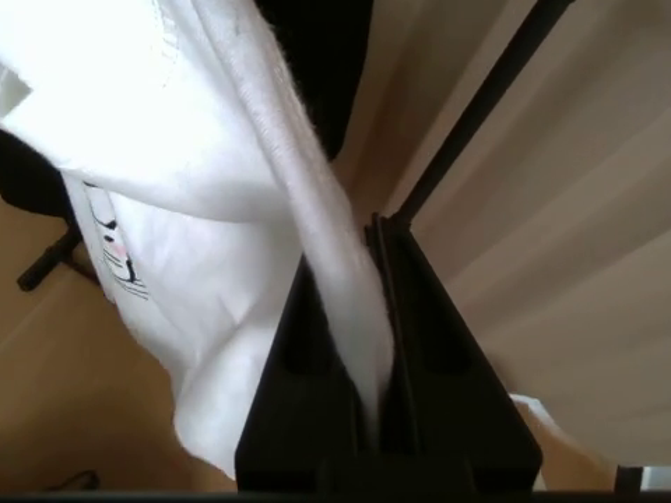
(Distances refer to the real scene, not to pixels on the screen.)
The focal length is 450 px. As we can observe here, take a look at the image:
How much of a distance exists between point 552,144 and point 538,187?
0.276ft

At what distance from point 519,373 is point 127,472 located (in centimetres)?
98.7

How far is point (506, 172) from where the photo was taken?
0.71m

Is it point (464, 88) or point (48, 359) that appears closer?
point (464, 88)

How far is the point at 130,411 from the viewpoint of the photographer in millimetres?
1107

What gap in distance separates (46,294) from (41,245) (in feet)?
0.51

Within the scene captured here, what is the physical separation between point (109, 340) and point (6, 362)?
9.36 inches

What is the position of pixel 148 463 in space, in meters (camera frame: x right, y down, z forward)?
(-0.446, 0.507, 1.061)

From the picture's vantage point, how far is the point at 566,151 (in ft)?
2.07

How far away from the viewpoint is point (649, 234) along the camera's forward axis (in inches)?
25.88

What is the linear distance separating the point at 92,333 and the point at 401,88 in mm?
999

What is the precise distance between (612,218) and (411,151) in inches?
12.89

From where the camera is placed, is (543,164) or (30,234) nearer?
(543,164)

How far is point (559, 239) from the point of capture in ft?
2.49

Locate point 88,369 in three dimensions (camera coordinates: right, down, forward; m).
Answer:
(-0.629, 0.301, 1.128)

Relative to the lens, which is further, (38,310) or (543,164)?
(38,310)

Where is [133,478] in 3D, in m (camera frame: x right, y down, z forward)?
(-0.475, 0.534, 1.040)

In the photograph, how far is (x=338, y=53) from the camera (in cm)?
66.9

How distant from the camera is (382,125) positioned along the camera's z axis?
0.79 metres

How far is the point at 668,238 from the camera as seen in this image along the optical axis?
644 millimetres

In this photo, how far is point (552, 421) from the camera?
1.26m
